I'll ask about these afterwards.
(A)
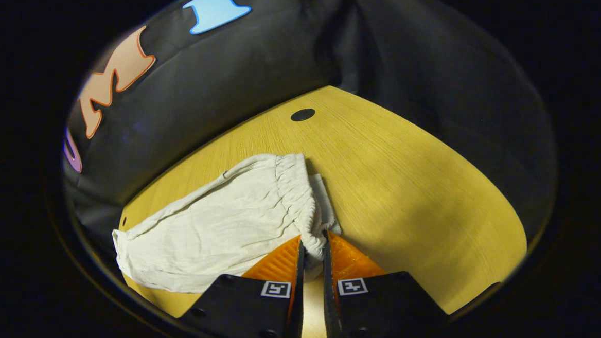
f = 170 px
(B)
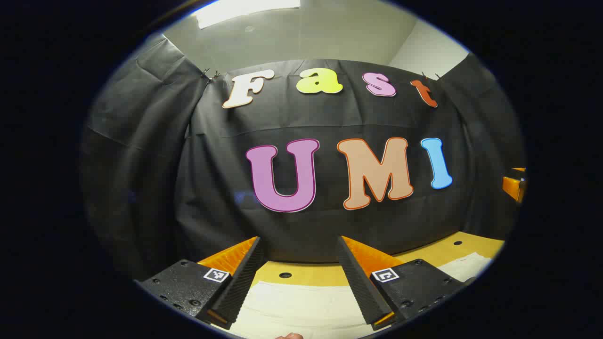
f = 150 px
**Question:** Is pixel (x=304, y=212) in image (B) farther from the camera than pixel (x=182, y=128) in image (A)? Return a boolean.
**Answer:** true

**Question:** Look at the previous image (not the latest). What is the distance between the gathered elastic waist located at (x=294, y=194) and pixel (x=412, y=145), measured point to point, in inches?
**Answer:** 7.4

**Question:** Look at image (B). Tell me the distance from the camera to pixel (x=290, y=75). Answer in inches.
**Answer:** 26.8

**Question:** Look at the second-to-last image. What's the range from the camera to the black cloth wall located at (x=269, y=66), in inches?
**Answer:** 13.7

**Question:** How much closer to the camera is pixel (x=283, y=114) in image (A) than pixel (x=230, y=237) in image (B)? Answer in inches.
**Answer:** 8.1

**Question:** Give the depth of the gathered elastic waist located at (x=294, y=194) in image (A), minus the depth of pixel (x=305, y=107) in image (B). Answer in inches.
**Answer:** -17.7

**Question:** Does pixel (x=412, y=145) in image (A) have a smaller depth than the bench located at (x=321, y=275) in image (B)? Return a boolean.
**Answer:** true

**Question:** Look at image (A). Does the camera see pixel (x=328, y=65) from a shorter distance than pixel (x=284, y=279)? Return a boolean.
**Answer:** false

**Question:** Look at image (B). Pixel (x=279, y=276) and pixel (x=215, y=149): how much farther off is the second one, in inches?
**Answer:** 4.8

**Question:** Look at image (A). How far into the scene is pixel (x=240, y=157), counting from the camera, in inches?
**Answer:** 12.7

